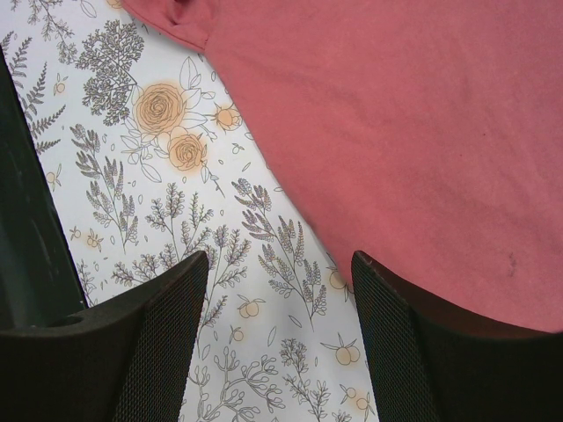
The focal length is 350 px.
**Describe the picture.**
A plain red cloth lies on a white surface printed with flowers and leafy sprigs, with two black gripper fingers at the bottom.

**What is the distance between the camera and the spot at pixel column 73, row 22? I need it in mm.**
From the viewpoint of this photo, the spot at pixel column 73, row 22 is 279 millimetres away.

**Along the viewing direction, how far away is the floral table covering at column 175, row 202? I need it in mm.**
The floral table covering at column 175, row 202 sits 247 millimetres from the camera.

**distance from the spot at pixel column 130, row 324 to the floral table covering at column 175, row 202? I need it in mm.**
Measured in 3D, the distance from the spot at pixel column 130, row 324 to the floral table covering at column 175, row 202 is 180 millimetres.

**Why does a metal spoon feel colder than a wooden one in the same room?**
Metal conducts heat away from your hand faster than wood does.

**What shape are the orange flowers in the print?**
The orange flowers are roughly round.

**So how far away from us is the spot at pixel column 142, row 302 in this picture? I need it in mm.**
The distance from the camera to the spot at pixel column 142, row 302 is 89 millimetres.

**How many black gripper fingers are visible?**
There are two black gripper fingers.

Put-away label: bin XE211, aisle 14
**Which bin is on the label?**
Bin XE211

